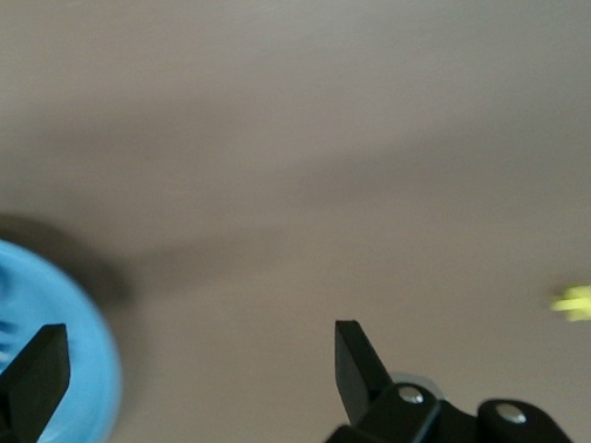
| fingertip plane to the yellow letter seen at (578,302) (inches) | 6 |
